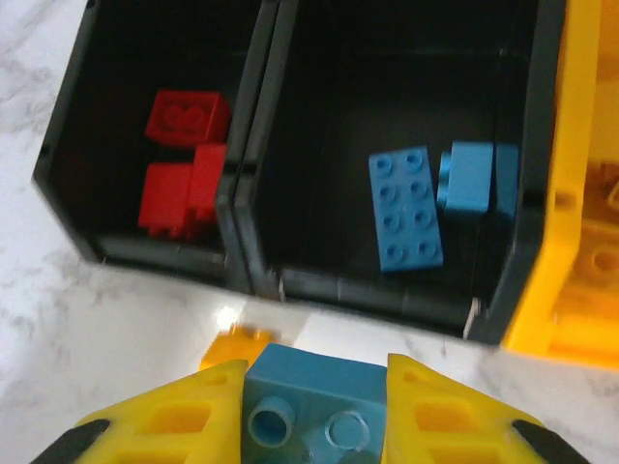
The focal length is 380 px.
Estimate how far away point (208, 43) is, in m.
0.273
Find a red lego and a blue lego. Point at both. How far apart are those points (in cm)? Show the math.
Red lego: at (188, 120), depth: about 24.7 cm
Blue lego: at (400, 178), depth: about 20.3 cm
Difference in the image plane: about 13.5 cm
Depth difference = 24.7 - 20.3 = 4.4 cm
Distance = sqrt(difference in the image plane^2 + depth difference^2) = sqrt(13.5^2 + 4.4^2) = 14.2 cm
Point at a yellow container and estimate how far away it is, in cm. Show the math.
Location: (566, 316)
Edges: (560, 50), (560, 359)
Apparent size = 359 - 50 = 309 px
Real size: about 12.3 cm
Depth = focal length * real size / apparent size = 380 * 12.3 / 309 = 15.1 cm
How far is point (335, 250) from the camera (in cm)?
22.5
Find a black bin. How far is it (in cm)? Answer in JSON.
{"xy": [368, 77], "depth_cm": 24.3}
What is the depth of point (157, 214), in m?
0.229
